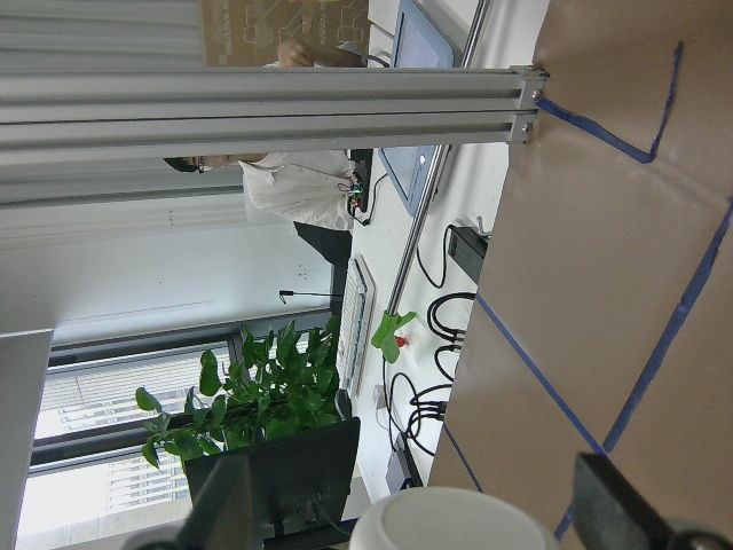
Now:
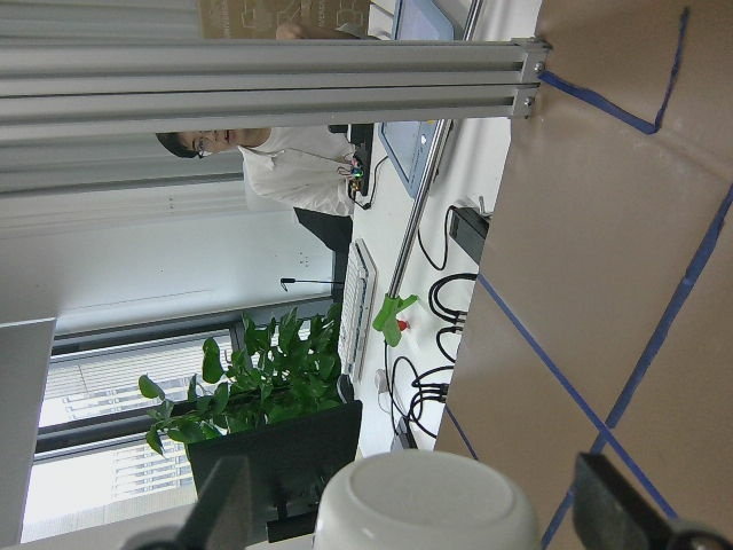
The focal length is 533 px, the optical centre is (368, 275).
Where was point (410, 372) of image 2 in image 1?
[408, 390]
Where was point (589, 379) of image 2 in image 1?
[586, 402]
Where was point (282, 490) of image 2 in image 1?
[279, 507]
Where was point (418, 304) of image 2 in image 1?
[417, 321]
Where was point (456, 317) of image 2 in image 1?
[454, 336]
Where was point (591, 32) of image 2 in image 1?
[588, 62]
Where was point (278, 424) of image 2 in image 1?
[276, 439]
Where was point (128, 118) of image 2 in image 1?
[133, 144]
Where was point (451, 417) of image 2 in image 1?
[450, 437]
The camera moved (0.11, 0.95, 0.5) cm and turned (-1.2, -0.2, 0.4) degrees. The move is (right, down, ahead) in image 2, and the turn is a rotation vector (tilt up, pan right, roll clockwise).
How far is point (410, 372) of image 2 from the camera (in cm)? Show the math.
Same point in image 1: (408, 390)
Lens distortion: small
Corrected for the turn = (408, 390) rotated by (1.2, 0.2, -0.4) degrees = (410, 378)
Shift in y = 378 - 372 = 6 px, too small to triangulate
Depth ≈ 110.6 cm
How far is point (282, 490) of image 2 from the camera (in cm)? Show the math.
Same point in image 1: (279, 507)
Lens distortion: small
Corrected for the turn = (279, 507) rotated by (1.2, 0.2, -0.4) degrees = (283, 494)
Shift in y = 494 - 490 = 4 px, too small to triangulate
Depth ≈ 106.6 cm
